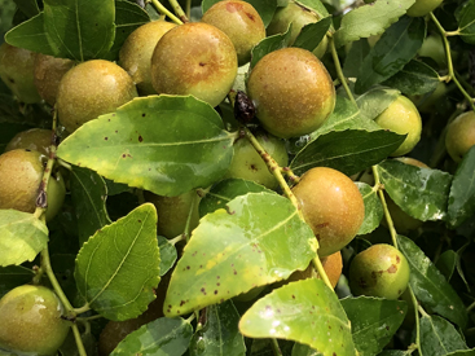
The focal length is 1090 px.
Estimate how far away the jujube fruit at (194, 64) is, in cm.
31.1
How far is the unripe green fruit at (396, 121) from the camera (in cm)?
38.6
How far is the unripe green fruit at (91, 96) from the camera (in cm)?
31.8
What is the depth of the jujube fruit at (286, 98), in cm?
32.0
